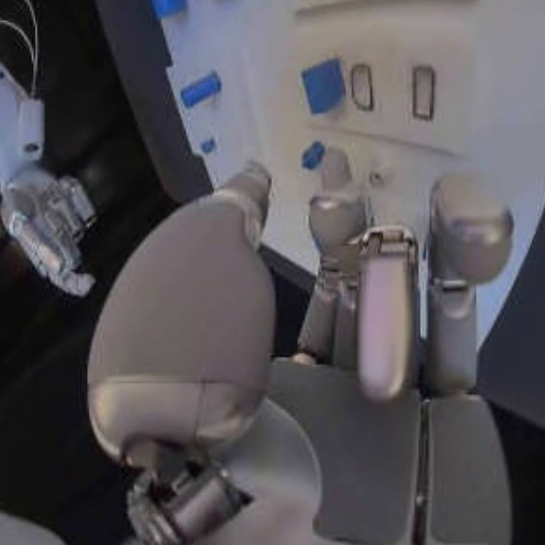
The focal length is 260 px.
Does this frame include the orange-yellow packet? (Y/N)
N
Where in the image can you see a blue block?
(322, 82)
